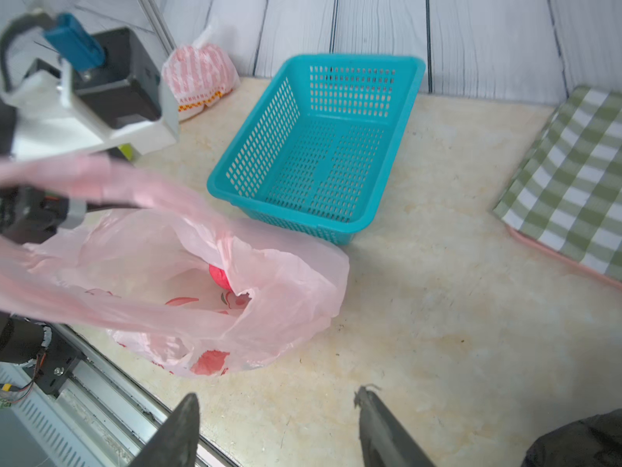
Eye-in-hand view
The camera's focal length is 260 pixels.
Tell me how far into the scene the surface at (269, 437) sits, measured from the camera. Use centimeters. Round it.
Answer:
31 cm.
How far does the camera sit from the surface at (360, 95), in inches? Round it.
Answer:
20 in.
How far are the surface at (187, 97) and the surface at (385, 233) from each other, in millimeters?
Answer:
548 mm.
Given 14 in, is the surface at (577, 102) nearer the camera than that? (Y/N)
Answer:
N.
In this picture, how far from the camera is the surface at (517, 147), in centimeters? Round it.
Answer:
46 cm.
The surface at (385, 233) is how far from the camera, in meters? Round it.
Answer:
0.42 m.
